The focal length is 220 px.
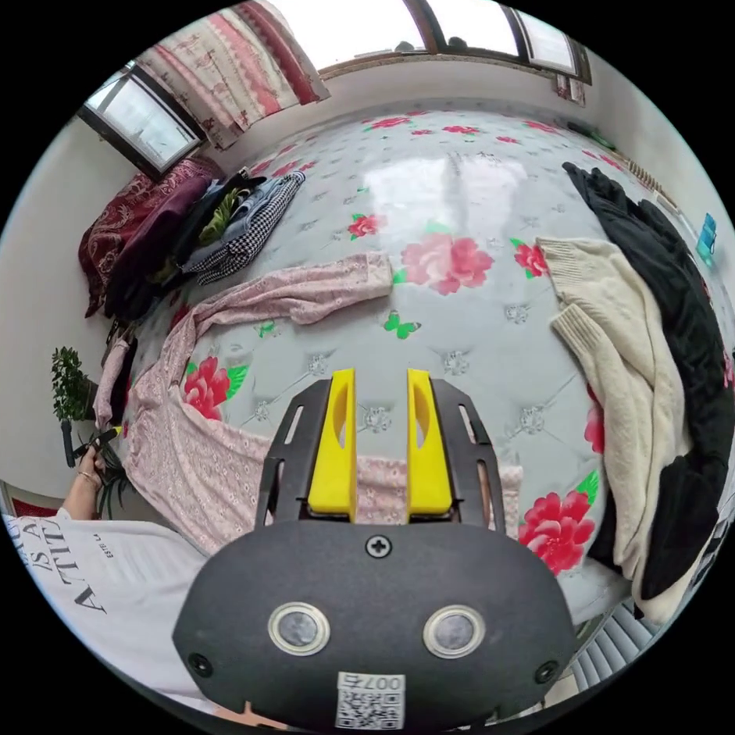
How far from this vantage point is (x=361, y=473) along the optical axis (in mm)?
221

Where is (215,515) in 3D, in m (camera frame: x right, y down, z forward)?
(-0.246, 0.232, 0.250)

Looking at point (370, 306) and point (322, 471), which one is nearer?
point (322, 471)

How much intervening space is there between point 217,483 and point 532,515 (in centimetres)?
42.4

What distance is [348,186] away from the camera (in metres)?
0.407

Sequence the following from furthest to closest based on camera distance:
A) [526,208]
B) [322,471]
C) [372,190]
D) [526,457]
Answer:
1. [372,190]
2. [526,208]
3. [526,457]
4. [322,471]

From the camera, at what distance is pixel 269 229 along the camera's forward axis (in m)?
0.410

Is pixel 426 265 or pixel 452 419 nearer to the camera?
pixel 452 419

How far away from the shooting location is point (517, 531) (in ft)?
0.503

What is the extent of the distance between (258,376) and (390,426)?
8.23 inches

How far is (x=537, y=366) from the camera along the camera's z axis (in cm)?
20.0

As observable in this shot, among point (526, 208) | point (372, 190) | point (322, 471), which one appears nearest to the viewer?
point (322, 471)

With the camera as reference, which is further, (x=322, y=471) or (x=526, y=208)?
(x=526, y=208)

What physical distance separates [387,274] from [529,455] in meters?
0.269

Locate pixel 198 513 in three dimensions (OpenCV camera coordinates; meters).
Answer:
(-0.297, 0.249, 0.259)

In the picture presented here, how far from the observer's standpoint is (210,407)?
0.321m

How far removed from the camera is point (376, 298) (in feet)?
0.928

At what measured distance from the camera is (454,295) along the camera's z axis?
0.832 feet

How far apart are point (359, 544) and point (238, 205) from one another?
0.523m

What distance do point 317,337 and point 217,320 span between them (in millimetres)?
258

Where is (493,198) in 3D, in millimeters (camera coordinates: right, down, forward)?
(226, -311, 288)

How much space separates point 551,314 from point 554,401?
10.8 cm

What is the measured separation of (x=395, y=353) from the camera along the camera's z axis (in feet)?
0.828
